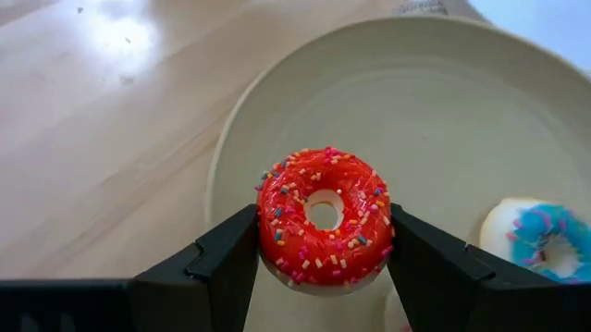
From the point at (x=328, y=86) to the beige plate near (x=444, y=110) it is 0.066 metres.
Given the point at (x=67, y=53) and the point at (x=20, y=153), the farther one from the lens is the point at (x=67, y=53).
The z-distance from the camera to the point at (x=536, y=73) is 0.153 metres.
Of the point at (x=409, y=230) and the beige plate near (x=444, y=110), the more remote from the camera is the beige plate near (x=444, y=110).
